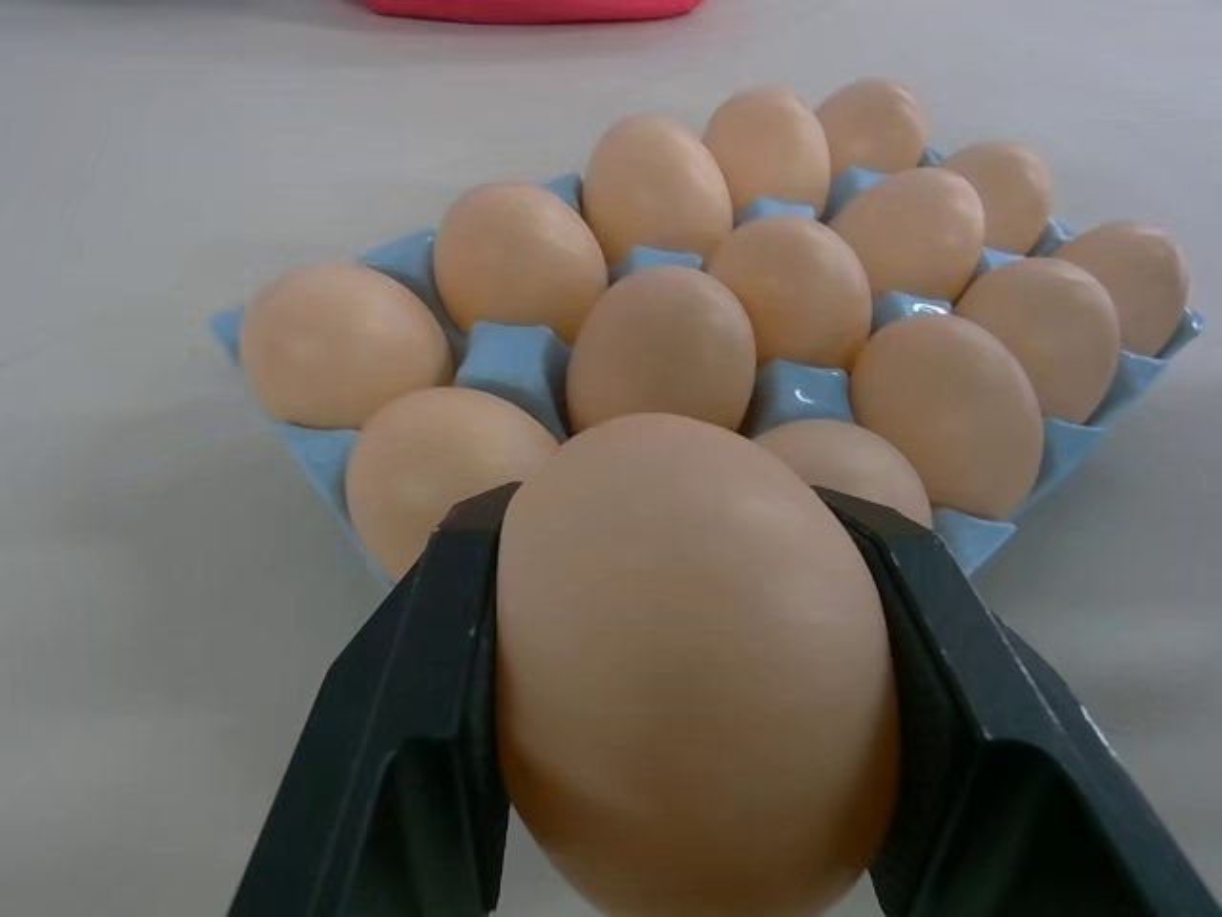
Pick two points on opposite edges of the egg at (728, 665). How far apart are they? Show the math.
True size ≈ 3.4 cm
Endpoints: (497, 665), (888, 665)
Apparent size = 888 - 497 = 391 px
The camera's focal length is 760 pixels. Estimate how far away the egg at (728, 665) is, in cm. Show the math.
Depth = focal length · true size / apparent size = 760 · 3.4 / 391 = 6.6 cm
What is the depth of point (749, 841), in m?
0.060
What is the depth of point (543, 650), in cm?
6.5
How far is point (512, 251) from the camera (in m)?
0.160
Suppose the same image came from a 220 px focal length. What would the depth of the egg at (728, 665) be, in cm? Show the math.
Depth = focal length · true size / apparent size = 220 · 3.4 / 391 = 1.9 cm
